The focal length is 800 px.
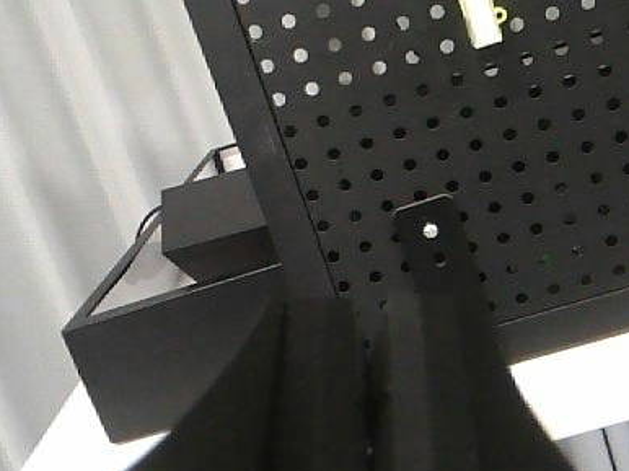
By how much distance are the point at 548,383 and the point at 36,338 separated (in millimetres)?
997

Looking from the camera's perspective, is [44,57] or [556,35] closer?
[556,35]

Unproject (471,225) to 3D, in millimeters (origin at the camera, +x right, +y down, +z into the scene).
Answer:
(74, -4, 376)

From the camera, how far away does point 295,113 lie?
364 mm

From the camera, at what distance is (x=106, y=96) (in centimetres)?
111.1

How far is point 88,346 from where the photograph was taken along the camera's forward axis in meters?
0.448

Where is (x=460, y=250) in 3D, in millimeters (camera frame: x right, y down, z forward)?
(68, 7, 378)

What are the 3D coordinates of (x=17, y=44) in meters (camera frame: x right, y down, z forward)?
(-0.404, -0.261, 1.113)

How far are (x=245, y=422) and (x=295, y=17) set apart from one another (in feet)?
0.946

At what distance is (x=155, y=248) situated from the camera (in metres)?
0.561

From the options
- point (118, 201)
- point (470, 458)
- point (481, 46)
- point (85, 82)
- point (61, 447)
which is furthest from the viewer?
point (118, 201)

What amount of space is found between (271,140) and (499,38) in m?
0.112

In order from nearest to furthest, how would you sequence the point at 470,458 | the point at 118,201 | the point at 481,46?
the point at 470,458, the point at 481,46, the point at 118,201

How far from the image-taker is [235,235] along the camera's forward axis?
1.403 feet

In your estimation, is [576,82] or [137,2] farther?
[137,2]

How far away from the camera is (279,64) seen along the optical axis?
35.6 cm

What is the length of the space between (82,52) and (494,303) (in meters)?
0.860

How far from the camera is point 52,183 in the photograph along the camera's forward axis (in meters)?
1.172

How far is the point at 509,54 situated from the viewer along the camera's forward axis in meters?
0.347

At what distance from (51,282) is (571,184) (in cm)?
96.4

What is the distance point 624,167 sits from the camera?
36.5 centimetres

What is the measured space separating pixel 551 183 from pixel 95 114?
883 mm
